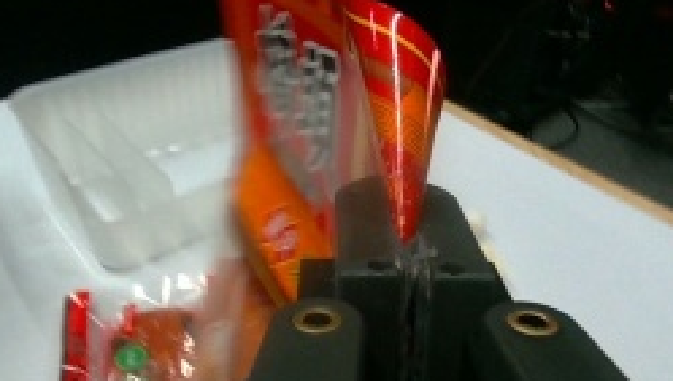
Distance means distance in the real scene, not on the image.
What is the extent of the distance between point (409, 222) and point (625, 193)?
518 millimetres

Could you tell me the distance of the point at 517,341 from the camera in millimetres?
69

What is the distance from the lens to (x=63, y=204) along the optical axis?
440mm

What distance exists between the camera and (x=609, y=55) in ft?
6.835

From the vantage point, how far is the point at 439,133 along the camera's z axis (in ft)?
1.969

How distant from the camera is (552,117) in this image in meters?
1.996

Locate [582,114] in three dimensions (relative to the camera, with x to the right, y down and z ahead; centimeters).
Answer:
(84.6, -26.0, 202.9)

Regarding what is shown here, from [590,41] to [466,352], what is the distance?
6.914 feet

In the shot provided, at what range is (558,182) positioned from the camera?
537 mm

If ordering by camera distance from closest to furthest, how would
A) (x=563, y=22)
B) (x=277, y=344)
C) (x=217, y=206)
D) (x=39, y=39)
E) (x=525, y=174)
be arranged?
(x=277, y=344), (x=217, y=206), (x=525, y=174), (x=39, y=39), (x=563, y=22)

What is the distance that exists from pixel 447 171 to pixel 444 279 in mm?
473

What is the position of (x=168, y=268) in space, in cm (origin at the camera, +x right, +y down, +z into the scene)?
(-12.0, 5.6, 42.1)

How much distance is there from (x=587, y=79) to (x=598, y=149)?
1.126 ft

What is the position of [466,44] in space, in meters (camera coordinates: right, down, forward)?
(0.379, -0.426, 1.727)

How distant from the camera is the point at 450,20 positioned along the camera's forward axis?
5.620ft

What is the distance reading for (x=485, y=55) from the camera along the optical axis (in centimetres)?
172.1

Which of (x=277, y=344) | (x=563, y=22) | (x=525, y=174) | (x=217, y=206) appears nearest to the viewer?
(x=277, y=344)

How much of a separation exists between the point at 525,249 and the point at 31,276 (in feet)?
1.196

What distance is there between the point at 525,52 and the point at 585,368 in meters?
1.752

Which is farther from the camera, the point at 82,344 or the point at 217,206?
the point at 217,206

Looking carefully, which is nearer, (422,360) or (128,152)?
(422,360)

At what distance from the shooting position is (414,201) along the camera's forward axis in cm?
9.6
